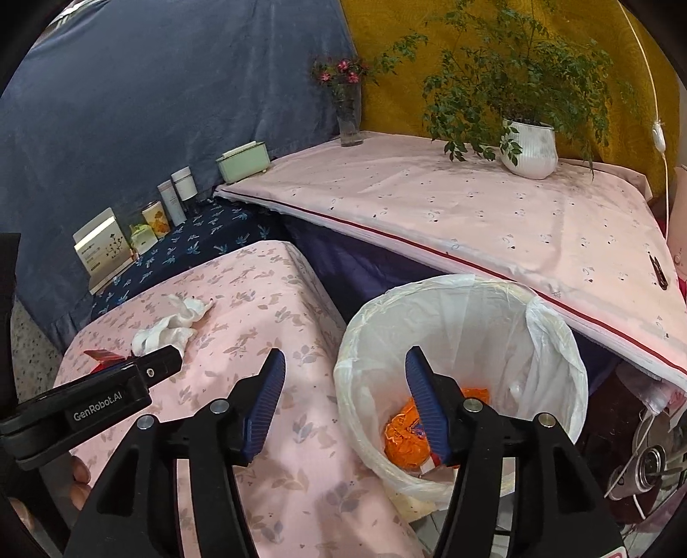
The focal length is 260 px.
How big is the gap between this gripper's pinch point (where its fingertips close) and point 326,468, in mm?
124

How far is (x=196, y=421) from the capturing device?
2.62 inches

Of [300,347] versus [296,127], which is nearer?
[300,347]

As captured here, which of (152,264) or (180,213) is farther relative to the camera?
(180,213)

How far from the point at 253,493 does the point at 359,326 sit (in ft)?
0.66

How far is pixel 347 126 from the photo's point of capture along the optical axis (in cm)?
97.6

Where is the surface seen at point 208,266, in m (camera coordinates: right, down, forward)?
(-0.277, -0.045, 0.489)

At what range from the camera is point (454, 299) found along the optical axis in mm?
318

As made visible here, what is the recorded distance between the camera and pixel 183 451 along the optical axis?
62 mm

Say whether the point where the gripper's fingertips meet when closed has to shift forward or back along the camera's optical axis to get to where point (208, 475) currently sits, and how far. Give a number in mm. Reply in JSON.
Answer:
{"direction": "back", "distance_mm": 81}

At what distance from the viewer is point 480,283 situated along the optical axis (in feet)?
0.96

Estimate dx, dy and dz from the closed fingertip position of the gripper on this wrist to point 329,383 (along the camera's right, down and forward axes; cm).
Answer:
(-1.6, 5.8, 12.4)

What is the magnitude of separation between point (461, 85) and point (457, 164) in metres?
0.23

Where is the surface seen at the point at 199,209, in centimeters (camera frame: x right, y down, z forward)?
(-61.1, -33.5, 96.6)

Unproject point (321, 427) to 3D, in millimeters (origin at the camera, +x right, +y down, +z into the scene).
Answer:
(-21, 122, 212)

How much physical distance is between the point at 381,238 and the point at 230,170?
0.73m

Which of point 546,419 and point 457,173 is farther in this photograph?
point 457,173

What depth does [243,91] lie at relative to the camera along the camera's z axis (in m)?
0.81

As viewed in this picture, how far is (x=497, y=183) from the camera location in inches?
18.75

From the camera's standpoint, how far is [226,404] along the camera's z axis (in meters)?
0.08

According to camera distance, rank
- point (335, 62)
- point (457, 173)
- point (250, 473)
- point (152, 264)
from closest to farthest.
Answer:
point (250, 473), point (457, 173), point (152, 264), point (335, 62)

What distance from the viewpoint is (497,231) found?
0.34 metres

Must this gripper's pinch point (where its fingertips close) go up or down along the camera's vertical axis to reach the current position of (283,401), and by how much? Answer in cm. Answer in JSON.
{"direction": "down", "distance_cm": 7.5}

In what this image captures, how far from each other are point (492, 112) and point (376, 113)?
2.224 feet

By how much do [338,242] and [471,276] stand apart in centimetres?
52.1

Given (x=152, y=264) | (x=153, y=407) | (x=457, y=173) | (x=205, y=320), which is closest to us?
(x=153, y=407)

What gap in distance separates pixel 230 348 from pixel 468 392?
364 mm
